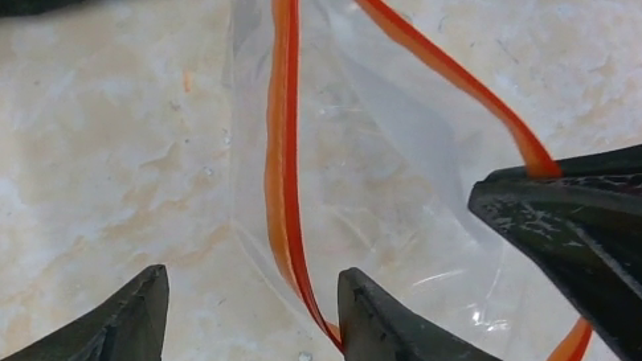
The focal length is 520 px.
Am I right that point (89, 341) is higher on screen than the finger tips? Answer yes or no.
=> no
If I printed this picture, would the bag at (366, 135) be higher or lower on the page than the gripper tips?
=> higher
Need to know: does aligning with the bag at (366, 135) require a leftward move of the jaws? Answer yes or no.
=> no
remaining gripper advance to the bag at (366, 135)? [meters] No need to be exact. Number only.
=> 0.18
